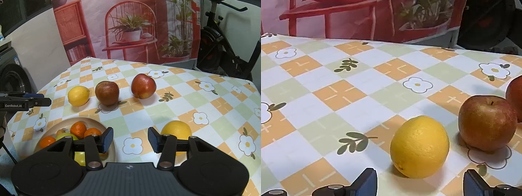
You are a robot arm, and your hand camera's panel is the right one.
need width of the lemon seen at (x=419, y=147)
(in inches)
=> 2.1
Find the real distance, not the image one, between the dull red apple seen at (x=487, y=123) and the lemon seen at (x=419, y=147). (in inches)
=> 3.2
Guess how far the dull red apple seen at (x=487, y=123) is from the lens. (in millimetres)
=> 273
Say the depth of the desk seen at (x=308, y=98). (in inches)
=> 13.6
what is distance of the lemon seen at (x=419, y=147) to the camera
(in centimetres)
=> 23.7
